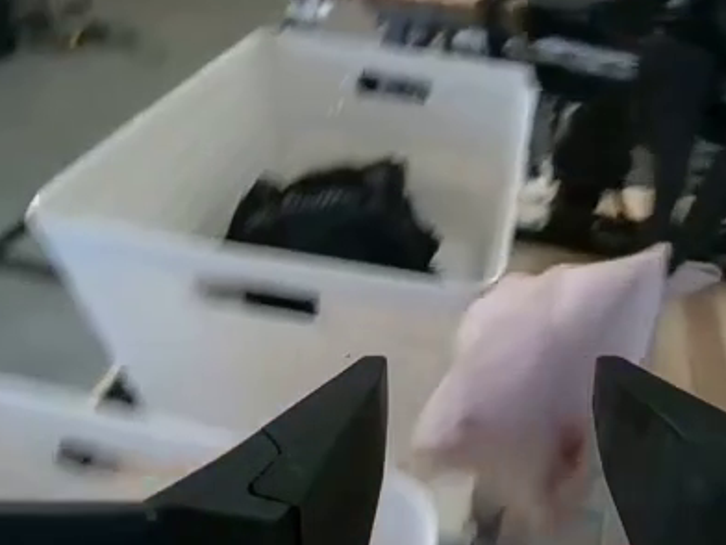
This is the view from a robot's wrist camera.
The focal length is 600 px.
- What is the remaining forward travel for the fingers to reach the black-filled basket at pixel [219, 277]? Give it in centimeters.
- 26.6 cm.
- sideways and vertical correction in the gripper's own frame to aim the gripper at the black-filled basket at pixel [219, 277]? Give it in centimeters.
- Left by 15.5 cm, down by 7.3 cm.
